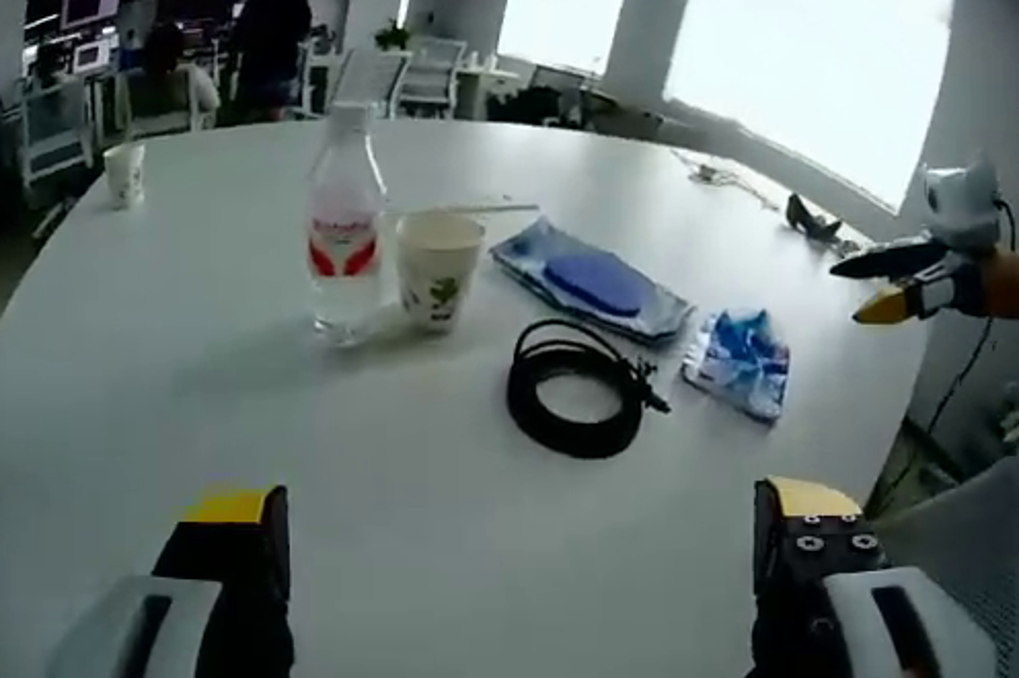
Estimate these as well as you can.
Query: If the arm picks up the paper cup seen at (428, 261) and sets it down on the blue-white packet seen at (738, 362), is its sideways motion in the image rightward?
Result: yes
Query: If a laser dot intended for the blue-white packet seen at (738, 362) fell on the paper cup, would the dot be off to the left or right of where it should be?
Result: left
